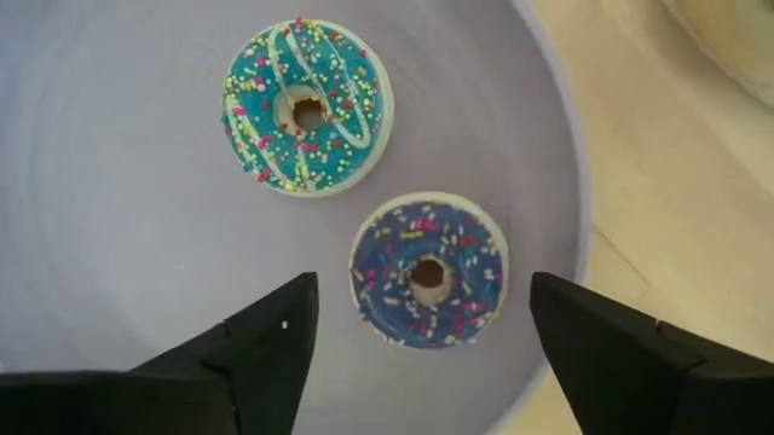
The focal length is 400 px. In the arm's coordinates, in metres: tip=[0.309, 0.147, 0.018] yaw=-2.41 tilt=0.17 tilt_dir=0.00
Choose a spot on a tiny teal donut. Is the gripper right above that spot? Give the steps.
Tiny teal donut: at (307, 108)
Going straight down, the gripper lands at: (427, 290)
Error right in the picture ~ -0.034 m
Error up in the picture ~ 0.048 m
Picture right, in the arm's axes = (cos(yaw), sin(yaw)) = (cos(-2.41), sin(-2.41)) = (-0.744, -0.668)
Picture up, in the arm's axes = (-sin(yaw), cos(yaw)) = (0.668, -0.744)
Move = error right * picture right + error up * picture up = -0.034 * (-0.744, -0.668) + 0.048 * (0.668, -0.744) = (0.057, -0.013) m
New position = tip + move = (0.309, 0.147) + (0.057, -0.013) = (0.366, 0.134) m
Distance to move = sqrt(0.057**2 + (-0.013)**2) = 0.058 m
Lined up (within 0.02 m)? 0.058 >= 0.02, so no
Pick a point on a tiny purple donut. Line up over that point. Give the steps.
Tiny purple donut: at (428, 272)
Going straight down, the gripper lands at: (427, 290)
Error right in the picture ~ 0.000 m
Error up in the picture ~ 0.004 m
Picture right, in the arm's axes = (cos(yaw), sin(yaw)) = (cos(-2.41), sin(-2.41)) = (-0.744, -0.668)
Picture up, in the arm's axes = (-sin(yaw), cos(yaw)) = (0.668, -0.744)
Move = error right * picture right + error up * picture up = 0.000 * (-0.744, -0.668) + 0.004 * (0.668, -0.744) = (0.003, -0.003) m
New position = tip + move = (0.309, 0.147) + (0.003, -0.003) = (0.312, 0.144) m
Distance to move = sqrt(0.003**2 + (-0.003)**2) = 0.004 m
Lined up before the move (within 0.02 m)? 0.004 < 0.02, so yes
